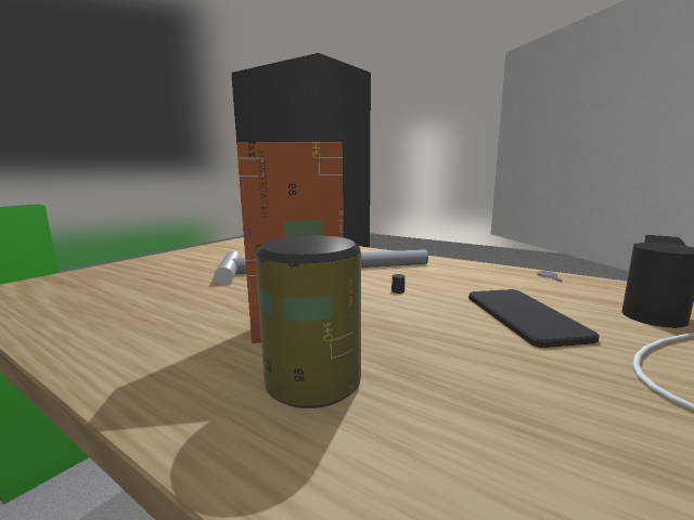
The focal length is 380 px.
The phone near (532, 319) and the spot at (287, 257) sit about twenty-eight centimetres from each other.
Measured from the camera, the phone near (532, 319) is thirty-nine centimetres away.
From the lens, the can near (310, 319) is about twenty-four centimetres away.
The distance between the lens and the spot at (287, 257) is twenty-three centimetres.
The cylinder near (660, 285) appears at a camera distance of thirty-eight centimetres.
